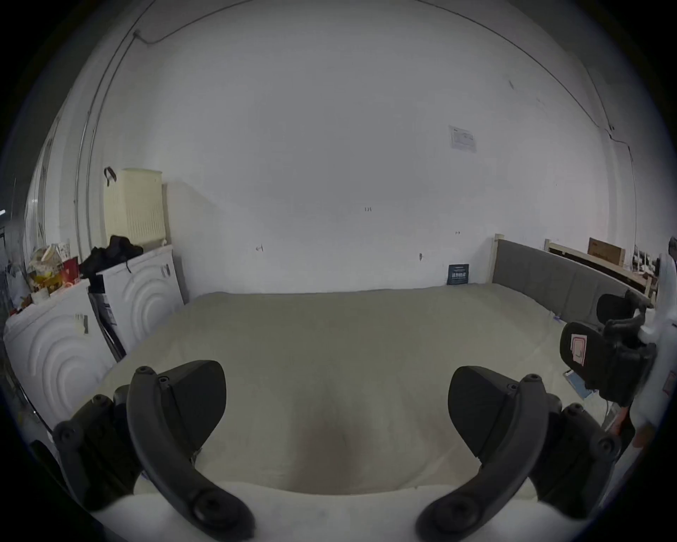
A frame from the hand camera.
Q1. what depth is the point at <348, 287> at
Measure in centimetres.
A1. Estimated at 122.4 centimetres.

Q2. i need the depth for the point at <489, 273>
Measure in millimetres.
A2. Maybe 1203 millimetres.

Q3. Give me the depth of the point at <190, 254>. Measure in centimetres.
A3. 111.7 centimetres, roughly.

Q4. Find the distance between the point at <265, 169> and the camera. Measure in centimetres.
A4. 100.4 centimetres.

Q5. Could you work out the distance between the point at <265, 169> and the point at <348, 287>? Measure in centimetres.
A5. Just about 86.3 centimetres.

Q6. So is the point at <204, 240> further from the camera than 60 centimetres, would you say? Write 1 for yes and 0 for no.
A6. 1

